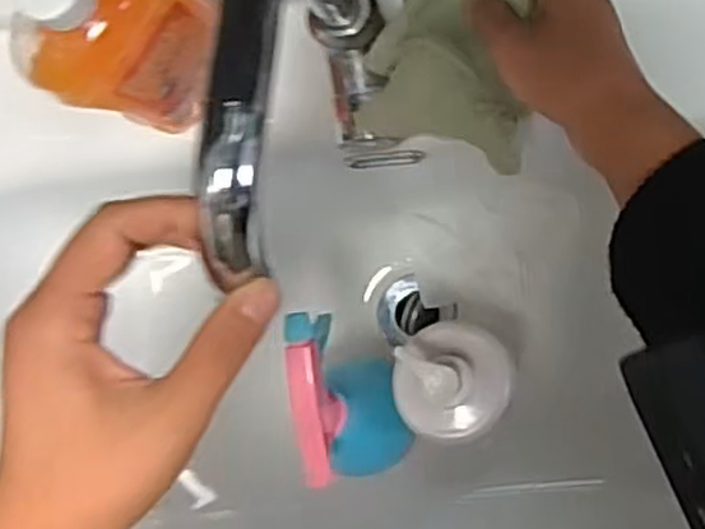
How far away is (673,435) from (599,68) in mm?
151

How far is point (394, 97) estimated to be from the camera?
430mm

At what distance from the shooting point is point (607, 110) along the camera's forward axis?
0.33 metres

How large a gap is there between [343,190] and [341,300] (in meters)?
0.09

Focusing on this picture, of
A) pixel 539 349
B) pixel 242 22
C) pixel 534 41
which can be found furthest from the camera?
pixel 539 349

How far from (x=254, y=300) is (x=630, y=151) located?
0.519 feet

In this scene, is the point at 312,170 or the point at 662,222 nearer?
the point at 662,222

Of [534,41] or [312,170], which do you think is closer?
[534,41]

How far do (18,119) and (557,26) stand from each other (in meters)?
0.38

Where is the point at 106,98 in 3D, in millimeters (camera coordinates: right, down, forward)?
(-119, -84, 440)

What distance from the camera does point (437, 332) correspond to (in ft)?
1.70

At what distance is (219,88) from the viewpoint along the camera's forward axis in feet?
0.98

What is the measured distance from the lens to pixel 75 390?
0.30 metres

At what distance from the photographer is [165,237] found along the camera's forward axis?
0.32 m

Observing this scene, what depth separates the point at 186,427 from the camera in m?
0.31

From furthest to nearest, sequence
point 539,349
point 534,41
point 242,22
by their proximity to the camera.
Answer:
point 539,349
point 534,41
point 242,22

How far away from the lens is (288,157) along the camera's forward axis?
665 mm

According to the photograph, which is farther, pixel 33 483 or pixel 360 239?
pixel 360 239

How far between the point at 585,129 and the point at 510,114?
0.220 ft

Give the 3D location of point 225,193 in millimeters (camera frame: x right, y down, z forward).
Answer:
(-41, -25, 299)

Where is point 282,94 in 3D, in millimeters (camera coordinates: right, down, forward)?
(-51, -129, 642)

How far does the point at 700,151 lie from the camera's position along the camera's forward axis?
31.5 cm

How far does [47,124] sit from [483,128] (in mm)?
314
